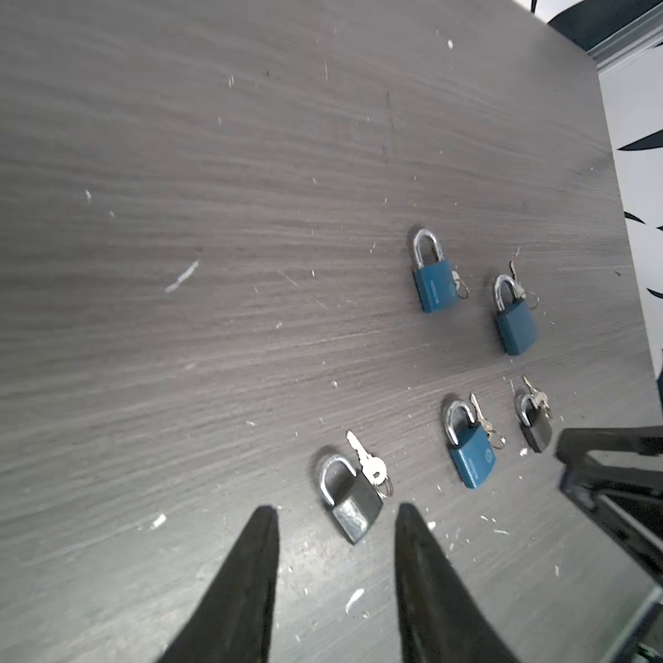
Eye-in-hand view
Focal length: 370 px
Give me the width of the small black padlock at (357, 509), please. (Unit: cm) Number only.
Answer:
2.9
What is the Euclidean distance between the largest blue padlock at (515, 325) and the thin silver key at (372, 463), in cm? Number only.
Answer:
19.5
Range to the silver shackle at (424, 233), in cm? Number only.
Answer:
31.0
